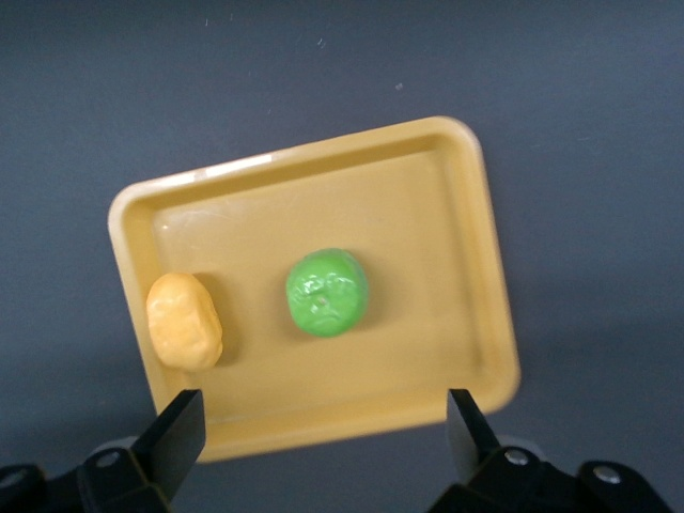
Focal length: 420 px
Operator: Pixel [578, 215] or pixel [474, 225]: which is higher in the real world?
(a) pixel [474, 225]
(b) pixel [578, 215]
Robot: (a)
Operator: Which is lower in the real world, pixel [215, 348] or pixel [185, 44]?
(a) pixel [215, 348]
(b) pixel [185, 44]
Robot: (b)
